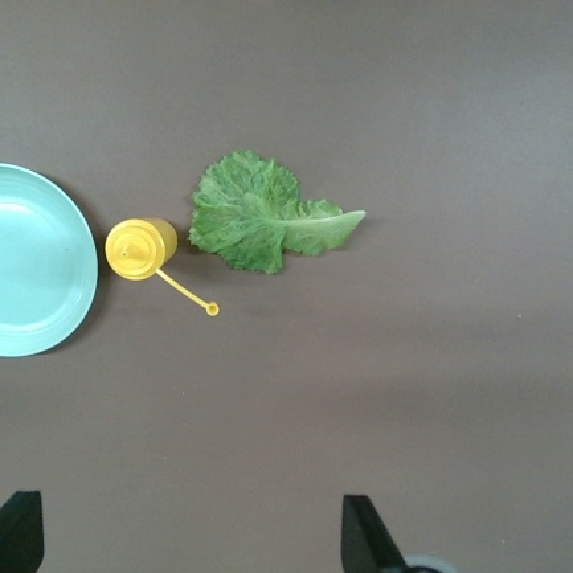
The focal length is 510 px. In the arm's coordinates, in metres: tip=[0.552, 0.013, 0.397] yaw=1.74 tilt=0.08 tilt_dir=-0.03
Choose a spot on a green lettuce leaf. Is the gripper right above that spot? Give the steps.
Green lettuce leaf: at (252, 215)
Going straight down, the gripper lands at: (222, 305)
Gap right in the image ≈ 0.033 m
Gap up in the image ≈ 0.096 m
Image right, in the arm's axes = (cos(yaw), sin(yaw)) = (cos(1.74), sin(1.74)) = (-0.168, 0.986)
Image up, in the arm's axes = (-sin(yaw), cos(yaw)) = (-0.986, -0.168)
Move = gap right × image right + gap up × image up = 0.033 × (-0.168, 0.986) + 0.096 × (-0.986, -0.168) = (-0.100, 0.016) m
New position = tip + move = (0.552, 0.013) + (-0.100, 0.016) = (0.452, 0.029) m
Distance to move = √((-0.100)² + 0.016²) = 0.101 m
Lined up (within 0.02 m)? 0.101 ≥ 0.02, so no
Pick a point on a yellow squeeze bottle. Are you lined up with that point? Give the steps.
Yellow squeeze bottle: at (140, 245)
Going straight down, the gripper lands at: (222, 305)
Gap right in the image ≈ -0.059 m
Gap up in the image ≈ 0.073 m
Image right, in the arm's axes = (cos(yaw), sin(yaw)) = (cos(1.74), sin(1.74)) = (-0.168, 0.986)
Image up, in the arm's axes = (-sin(yaw), cos(yaw)) = (-0.986, -0.168)
Move = gap right × image right + gap up × image up = -0.059 × (-0.168, 0.986) + 0.073 × (-0.986, -0.168) = (-0.062, -0.070) m
New position = tip + move = (0.552, 0.013) + (-0.062, -0.070) = (0.490, -0.057) m
Distance to move = √((-0.062)² + (-0.070)²) = 0.094 m
Lined up (within 0.02 m)? 0.094 ≥ 0.02, so no
